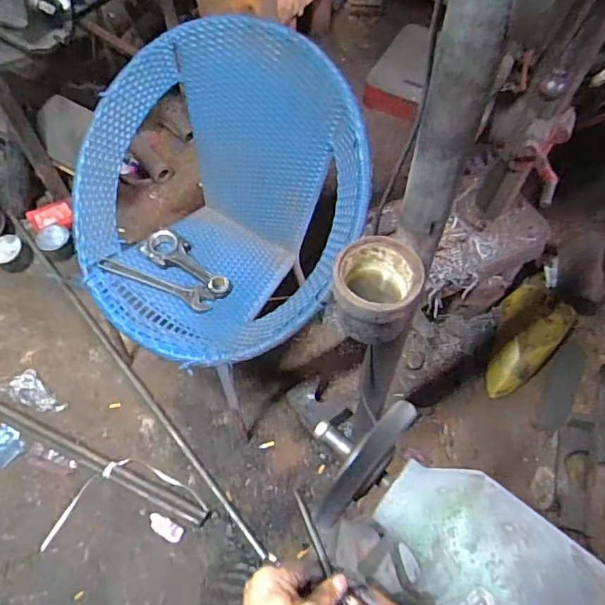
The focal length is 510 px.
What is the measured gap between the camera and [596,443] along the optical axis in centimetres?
136.5

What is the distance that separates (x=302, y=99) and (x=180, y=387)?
0.990 m

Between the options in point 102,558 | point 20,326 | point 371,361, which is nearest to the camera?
point 371,361

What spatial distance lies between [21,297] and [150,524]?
0.969m

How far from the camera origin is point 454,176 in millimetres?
558

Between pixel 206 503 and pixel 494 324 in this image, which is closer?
pixel 206 503

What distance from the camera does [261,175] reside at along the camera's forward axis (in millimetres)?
1297

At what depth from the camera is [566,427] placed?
156.0 centimetres

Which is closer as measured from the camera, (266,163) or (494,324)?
(266,163)

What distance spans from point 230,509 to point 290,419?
0.298m

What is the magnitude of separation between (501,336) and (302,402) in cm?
70.6

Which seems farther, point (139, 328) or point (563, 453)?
point (563, 453)

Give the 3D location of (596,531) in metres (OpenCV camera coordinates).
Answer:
(0.744, 0.578, 1.289)

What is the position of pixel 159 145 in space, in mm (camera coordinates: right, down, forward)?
(-645, -706, 2295)

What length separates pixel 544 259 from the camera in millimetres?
1957

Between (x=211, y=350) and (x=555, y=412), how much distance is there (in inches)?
44.70

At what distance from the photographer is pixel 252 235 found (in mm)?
1372

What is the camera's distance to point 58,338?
175.9 cm

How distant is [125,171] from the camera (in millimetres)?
2066

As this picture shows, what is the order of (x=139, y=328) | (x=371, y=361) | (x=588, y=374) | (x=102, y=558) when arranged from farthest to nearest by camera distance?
1. (x=588, y=374)
2. (x=102, y=558)
3. (x=139, y=328)
4. (x=371, y=361)

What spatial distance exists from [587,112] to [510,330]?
1.191m

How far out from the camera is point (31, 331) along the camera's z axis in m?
1.768

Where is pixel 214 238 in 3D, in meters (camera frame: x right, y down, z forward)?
(-0.236, -0.172, 1.371)
